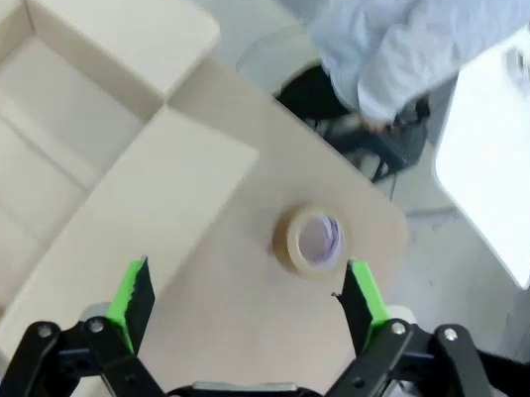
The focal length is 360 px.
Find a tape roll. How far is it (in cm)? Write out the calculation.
Location: (312, 243)
Edges: (301, 275), (324, 208)
Size in the image = √((324 - 301)² + (275 - 208)²) = 71 px
True size ≈ 10.4 cm
Distance = focal length × true size / size in the image = 360 × 10.4 / 71 = 52.7 cm
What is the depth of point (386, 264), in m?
0.535
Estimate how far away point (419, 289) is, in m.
1.444
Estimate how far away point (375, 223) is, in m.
0.542
